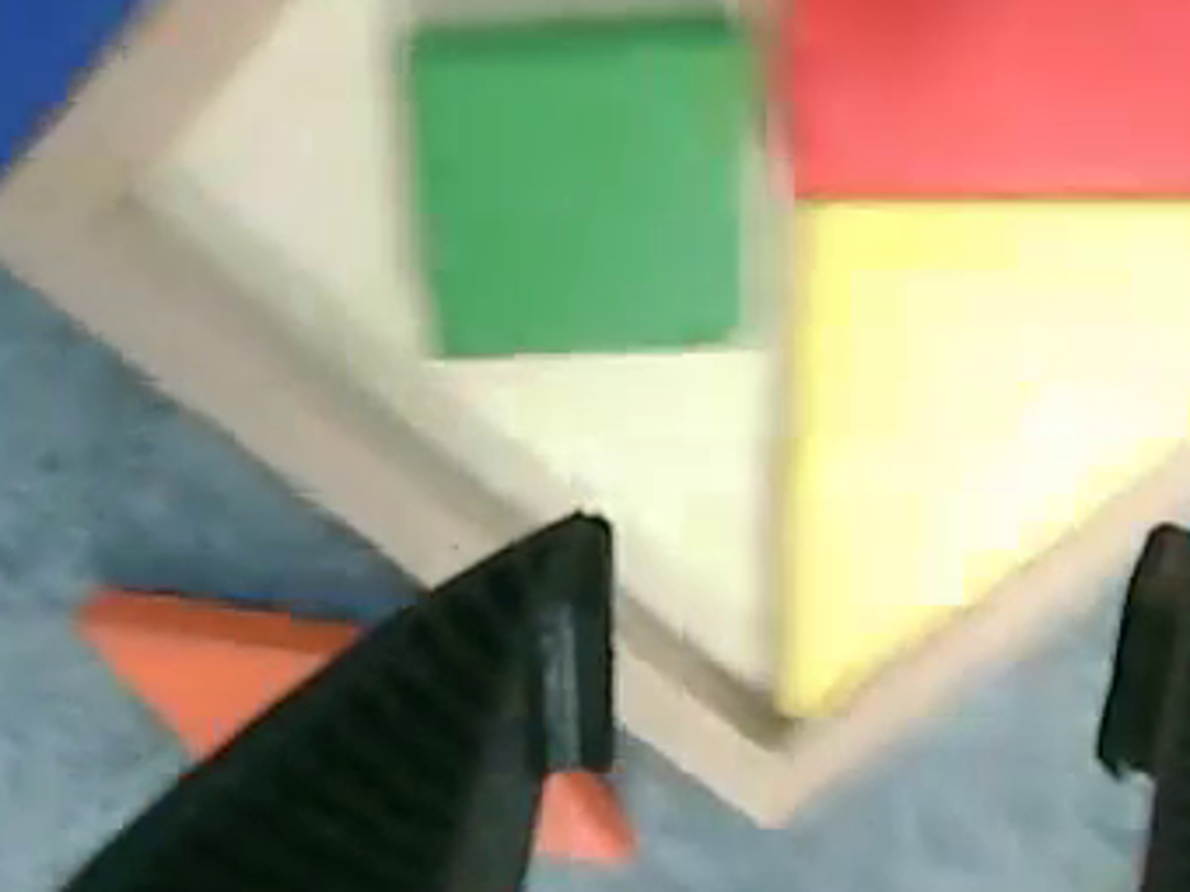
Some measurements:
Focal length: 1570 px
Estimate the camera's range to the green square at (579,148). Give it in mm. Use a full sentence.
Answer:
The camera sees the green square at (579,148) at a depth of 164 mm.
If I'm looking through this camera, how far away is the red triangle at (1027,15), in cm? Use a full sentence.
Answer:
The distance from the camera to the red triangle at (1027,15) is 15.6 cm.
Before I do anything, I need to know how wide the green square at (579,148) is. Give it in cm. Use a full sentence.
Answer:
The green square at (579,148) has a width of 3.4 cm.
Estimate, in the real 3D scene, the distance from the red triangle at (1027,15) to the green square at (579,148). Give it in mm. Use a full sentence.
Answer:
The green square at (579,148) lies at a distance from the red triangle at (1027,15) of about 47 mm.
